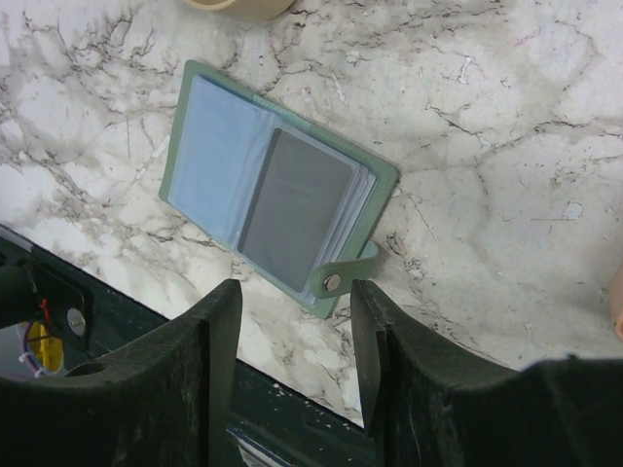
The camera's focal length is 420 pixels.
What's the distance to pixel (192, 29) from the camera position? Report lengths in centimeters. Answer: 27.6
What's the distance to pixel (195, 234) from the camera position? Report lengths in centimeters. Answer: 31.2
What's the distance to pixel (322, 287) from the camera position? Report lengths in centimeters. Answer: 22.3
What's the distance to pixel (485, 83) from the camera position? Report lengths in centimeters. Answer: 19.1
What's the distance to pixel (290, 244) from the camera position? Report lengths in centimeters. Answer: 25.4
